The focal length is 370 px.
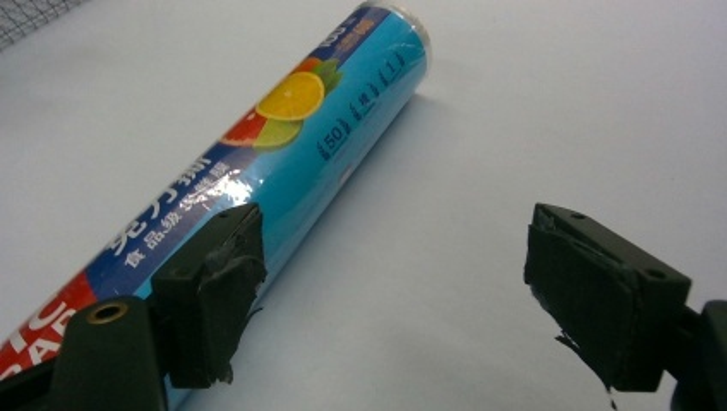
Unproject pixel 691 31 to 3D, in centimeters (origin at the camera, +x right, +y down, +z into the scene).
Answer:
(22.5, -11.9, 25.3)

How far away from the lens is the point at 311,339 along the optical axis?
6.61 inches

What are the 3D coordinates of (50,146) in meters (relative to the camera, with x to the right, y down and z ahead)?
(-0.225, -0.042, 0.267)

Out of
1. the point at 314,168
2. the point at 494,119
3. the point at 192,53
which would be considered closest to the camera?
the point at 314,168

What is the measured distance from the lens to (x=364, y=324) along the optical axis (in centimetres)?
16.9

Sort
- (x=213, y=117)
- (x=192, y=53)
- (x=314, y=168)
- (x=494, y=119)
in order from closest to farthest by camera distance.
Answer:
(x=314, y=168)
(x=494, y=119)
(x=213, y=117)
(x=192, y=53)

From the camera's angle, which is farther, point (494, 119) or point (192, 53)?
point (192, 53)

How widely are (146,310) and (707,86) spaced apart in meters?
0.306

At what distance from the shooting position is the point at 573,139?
0.700ft

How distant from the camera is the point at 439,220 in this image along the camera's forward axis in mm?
195

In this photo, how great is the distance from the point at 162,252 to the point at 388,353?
9.9cm

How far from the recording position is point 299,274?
0.613 feet

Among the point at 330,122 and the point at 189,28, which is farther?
the point at 189,28

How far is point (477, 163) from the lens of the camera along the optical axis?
8.38 inches

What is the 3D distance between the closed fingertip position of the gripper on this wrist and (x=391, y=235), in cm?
8.2

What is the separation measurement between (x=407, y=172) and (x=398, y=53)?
0.212 feet

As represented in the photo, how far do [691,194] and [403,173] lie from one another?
5.69 inches

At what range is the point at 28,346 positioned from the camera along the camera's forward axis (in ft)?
0.349

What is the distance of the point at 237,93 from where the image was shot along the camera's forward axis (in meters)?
0.277

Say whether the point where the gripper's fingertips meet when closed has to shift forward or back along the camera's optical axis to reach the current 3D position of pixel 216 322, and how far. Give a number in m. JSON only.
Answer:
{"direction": "back", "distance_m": 0.042}

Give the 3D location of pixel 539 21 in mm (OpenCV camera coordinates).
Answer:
(135, -141, 283)

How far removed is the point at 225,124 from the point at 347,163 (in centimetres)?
12.5

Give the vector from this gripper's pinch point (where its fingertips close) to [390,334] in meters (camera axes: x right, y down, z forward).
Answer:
(0.003, 0.051, 0.053)

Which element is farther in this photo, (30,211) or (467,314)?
(30,211)

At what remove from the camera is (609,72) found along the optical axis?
0.241m

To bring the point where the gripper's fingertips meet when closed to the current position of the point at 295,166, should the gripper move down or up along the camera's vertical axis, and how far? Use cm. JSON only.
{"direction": "up", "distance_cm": 2.2}

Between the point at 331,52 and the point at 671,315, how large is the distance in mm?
166
